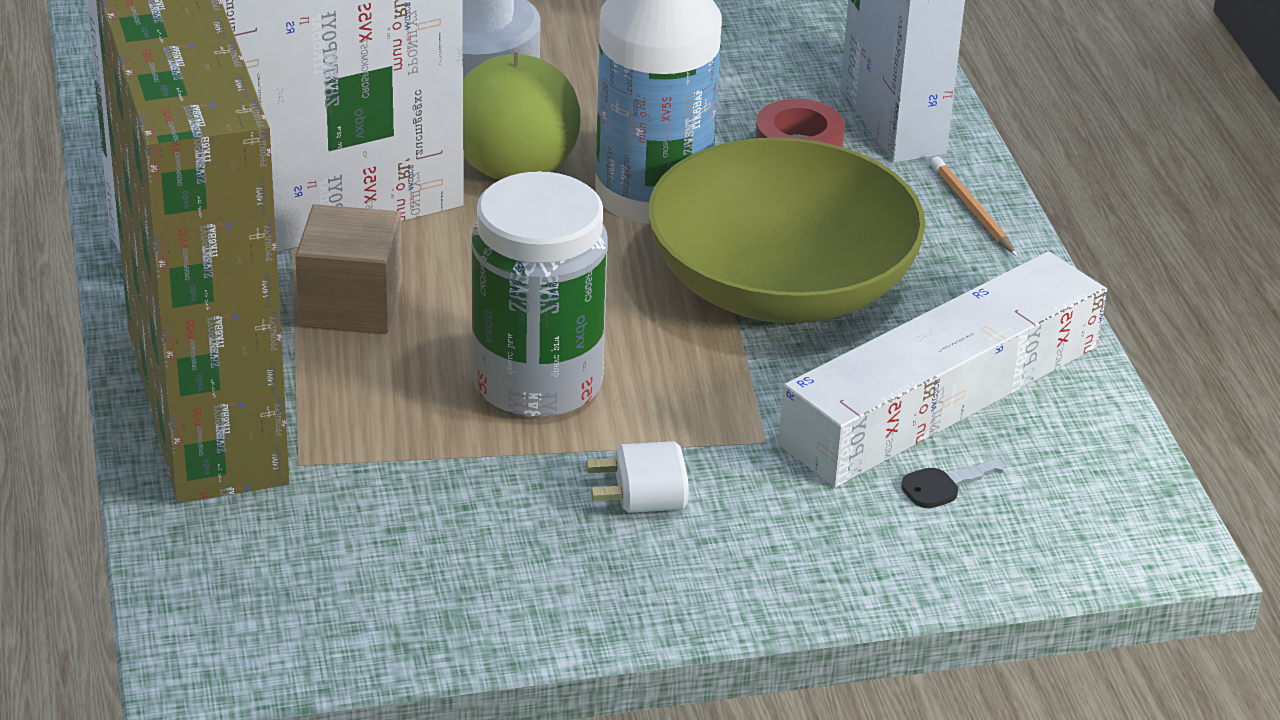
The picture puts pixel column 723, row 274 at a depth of 1.59m.
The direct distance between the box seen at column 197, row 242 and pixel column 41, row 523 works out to 1.32m.
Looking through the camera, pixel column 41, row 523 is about 2.59m away.
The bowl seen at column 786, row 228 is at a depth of 1.62m.
